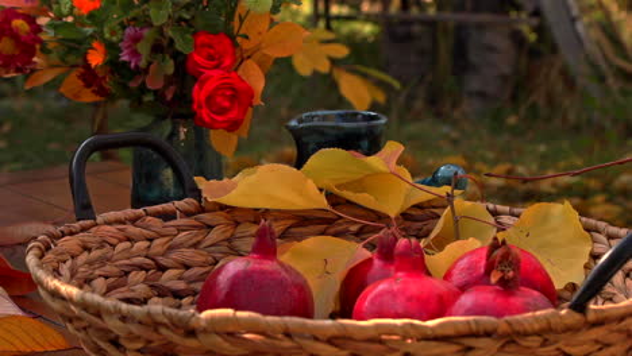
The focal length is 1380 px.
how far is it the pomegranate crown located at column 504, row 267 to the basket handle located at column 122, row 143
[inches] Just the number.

15.0

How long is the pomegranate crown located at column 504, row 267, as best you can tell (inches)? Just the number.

1.2

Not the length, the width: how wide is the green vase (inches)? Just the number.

3.2

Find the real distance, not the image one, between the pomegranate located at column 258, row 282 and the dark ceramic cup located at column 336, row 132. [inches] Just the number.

13.0

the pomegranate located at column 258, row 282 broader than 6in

no

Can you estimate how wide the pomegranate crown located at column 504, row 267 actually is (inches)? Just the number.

0.9

